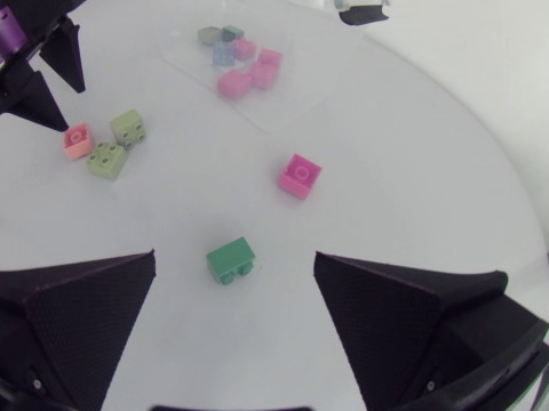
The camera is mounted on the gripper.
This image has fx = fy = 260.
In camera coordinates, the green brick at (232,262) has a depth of seven inches.
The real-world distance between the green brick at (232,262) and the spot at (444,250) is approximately ten inches.
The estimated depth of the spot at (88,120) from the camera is ten inches.
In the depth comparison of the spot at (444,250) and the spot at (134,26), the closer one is the spot at (444,250).
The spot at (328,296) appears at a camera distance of four inches.
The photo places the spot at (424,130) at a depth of fifteen inches.
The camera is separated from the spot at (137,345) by six inches.
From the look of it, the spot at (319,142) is twelve inches from the camera.
